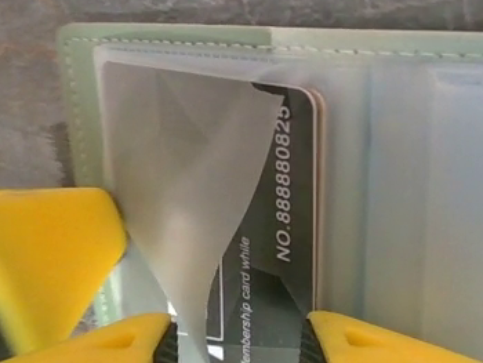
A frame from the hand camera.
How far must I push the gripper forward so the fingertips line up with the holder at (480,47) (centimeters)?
0.8 cm.
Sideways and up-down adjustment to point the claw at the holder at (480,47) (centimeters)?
Right 3.6 cm, up 4.9 cm.
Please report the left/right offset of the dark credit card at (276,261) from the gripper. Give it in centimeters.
Right 0.7 cm.
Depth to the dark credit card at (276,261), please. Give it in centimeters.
10.4 cm.
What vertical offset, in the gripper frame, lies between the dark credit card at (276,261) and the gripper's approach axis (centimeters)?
Up 0.5 cm.
